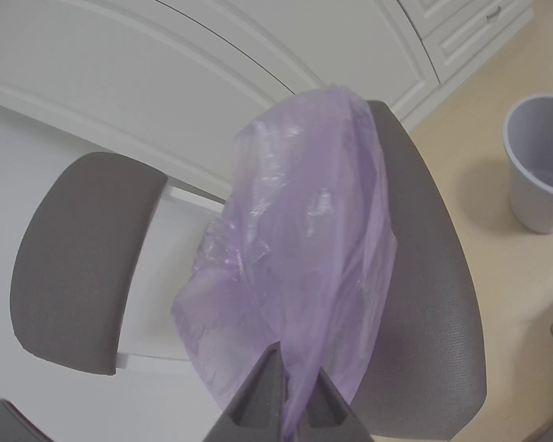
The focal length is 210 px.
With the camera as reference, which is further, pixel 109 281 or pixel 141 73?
pixel 141 73

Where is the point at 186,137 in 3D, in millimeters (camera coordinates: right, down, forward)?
(-247, -230, 532)

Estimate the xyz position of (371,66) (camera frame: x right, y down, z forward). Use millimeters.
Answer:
(256, -438, 477)

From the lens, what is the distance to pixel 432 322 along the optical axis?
11.0cm

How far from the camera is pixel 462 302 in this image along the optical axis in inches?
4.08

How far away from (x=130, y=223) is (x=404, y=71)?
798mm

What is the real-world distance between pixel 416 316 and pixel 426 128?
0.768 metres

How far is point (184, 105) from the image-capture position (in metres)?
0.472

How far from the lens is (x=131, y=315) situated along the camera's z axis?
1.517 feet

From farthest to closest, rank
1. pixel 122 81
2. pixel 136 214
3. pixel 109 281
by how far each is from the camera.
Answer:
1. pixel 122 81
2. pixel 136 214
3. pixel 109 281

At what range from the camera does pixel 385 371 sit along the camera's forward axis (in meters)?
0.115

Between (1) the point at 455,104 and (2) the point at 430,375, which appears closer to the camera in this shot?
(2) the point at 430,375

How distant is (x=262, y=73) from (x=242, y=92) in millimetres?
68

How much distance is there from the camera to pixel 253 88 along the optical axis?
0.481 metres

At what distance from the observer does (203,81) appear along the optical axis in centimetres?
44.3

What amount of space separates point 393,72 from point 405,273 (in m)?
0.647

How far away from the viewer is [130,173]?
35.6 centimetres

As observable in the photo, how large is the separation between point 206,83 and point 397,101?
1.856 ft

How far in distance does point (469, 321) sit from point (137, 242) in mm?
433

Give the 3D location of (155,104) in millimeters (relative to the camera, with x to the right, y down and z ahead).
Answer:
(-302, -296, 450)

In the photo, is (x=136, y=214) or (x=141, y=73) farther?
(x=141, y=73)

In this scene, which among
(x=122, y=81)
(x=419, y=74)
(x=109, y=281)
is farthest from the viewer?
(x=419, y=74)

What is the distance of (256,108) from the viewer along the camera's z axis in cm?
52.0
